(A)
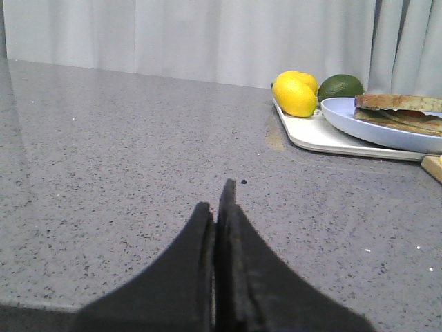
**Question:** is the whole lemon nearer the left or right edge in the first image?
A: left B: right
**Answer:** B: right

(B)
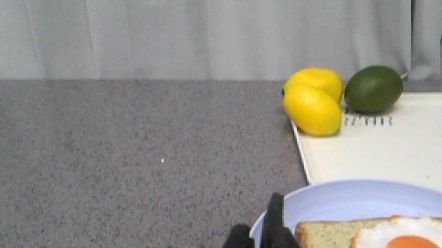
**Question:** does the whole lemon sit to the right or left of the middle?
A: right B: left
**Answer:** A: right

